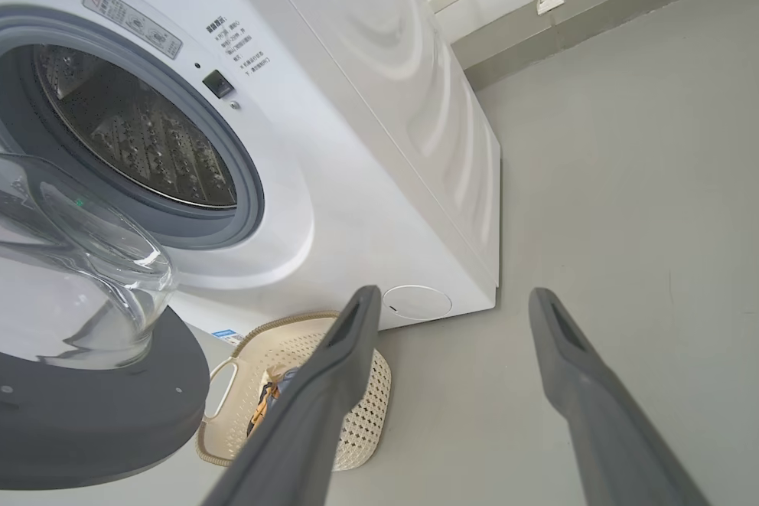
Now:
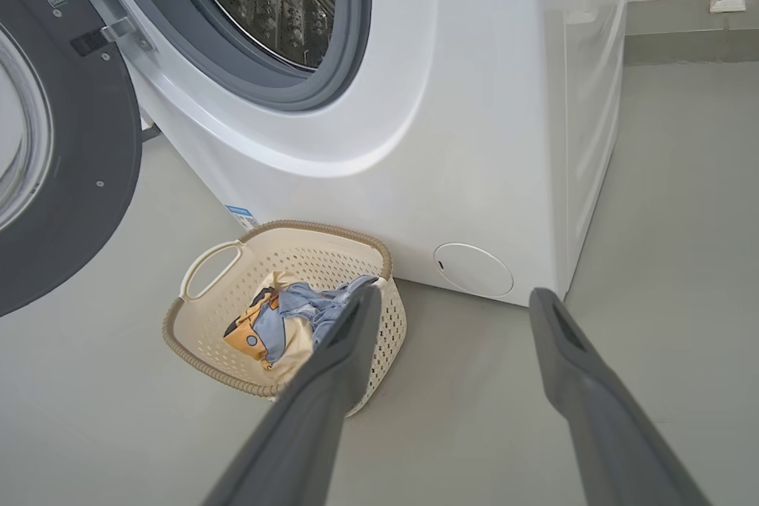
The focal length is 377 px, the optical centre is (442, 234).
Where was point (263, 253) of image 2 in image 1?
[255, 358]
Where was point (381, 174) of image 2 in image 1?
[314, 261]
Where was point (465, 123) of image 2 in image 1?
[348, 208]
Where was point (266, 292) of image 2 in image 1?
[267, 387]
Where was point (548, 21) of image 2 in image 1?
[361, 132]
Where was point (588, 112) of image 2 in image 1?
[445, 155]
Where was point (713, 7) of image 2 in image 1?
[539, 10]
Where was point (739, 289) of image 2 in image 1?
[618, 230]
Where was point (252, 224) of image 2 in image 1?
[238, 339]
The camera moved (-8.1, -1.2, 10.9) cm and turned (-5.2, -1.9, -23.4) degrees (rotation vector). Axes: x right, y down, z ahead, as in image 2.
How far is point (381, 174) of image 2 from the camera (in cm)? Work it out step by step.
Same point in image 1: (314, 261)
Lens distortion: small
With the camera's turn undone = (314, 261) rotated by (5.2, 1.9, 23.4) degrees = (334, 177)
Parallax in x = 334 - 381 = -47 px
Pixels from centre = 334 - 442 = -108 px
Depth = (focal length * move right - pixels from centre * move ahead) / parallax = (377 * (-8.1) - (-108) * 10.9) / (-47) = (-3053.7 - (-1177.2)) / (-47) = -1876.5 / (-47) = 39.9 cm
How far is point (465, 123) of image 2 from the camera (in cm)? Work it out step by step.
Same point in image 1: (348, 208)
Lens distortion: small
With the camera's turn undone = (348, 208) rotated by (5.2, 1.9, 23.4) degrees = (385, 141)
Parallax in x = 385 - 465 = -80 px
Pixels from centre = 385 - 442 = -57 px
Depth = (focal length * move right - pixels from centre * move ahead) / parallax = (377 * (-8.1) - (-57) * 10.9) / (-80) = (-3053.7 - (-621.3)) / (-80) = -2432.4 / (-80) = 30.4 cm
